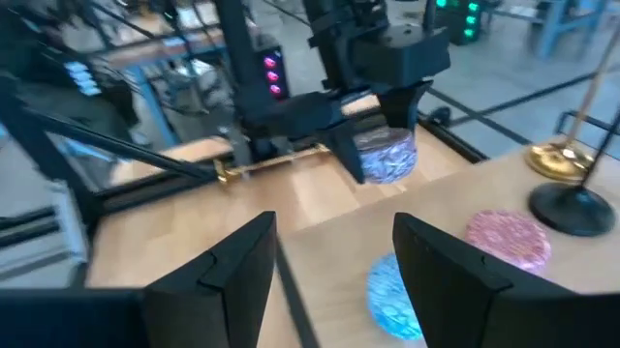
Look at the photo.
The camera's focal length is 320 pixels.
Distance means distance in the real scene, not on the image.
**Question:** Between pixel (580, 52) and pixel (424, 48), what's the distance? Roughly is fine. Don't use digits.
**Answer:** Three hundred sixty-one centimetres

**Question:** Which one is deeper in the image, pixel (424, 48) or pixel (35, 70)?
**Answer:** Pixel (35, 70)

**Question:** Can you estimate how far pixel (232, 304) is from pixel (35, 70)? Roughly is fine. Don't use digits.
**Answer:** Two hundred nineteen centimetres

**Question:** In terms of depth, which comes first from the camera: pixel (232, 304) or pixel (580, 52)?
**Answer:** Pixel (232, 304)

